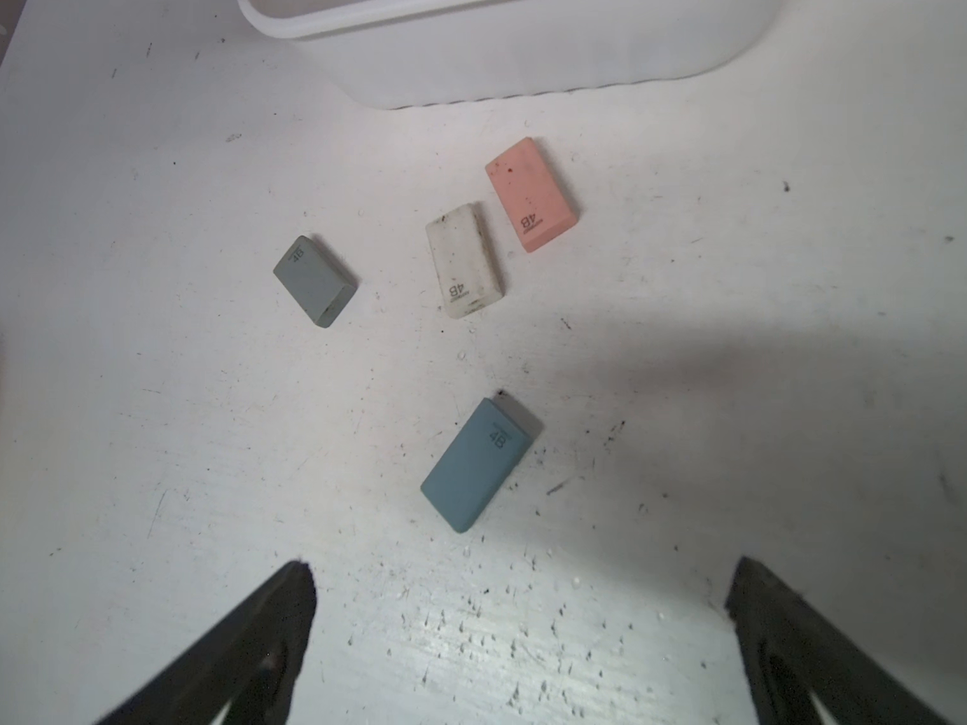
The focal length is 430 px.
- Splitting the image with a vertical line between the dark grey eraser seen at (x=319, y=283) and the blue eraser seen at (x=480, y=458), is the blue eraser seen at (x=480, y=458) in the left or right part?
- Right.
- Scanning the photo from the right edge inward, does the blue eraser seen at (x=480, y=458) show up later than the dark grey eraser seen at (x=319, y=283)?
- No.
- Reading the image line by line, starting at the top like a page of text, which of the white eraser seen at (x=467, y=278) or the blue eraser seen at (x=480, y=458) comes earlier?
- The white eraser.
